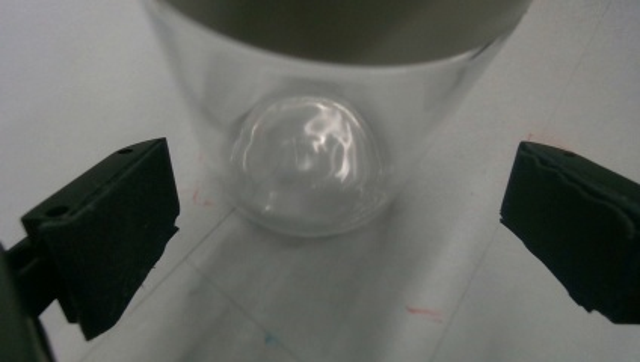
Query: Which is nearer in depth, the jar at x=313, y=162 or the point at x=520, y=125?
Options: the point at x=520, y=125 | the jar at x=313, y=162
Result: the jar at x=313, y=162
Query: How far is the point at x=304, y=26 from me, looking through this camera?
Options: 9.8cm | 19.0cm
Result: 19.0cm
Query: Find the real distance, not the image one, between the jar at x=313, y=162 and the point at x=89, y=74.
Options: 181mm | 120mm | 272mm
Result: 120mm
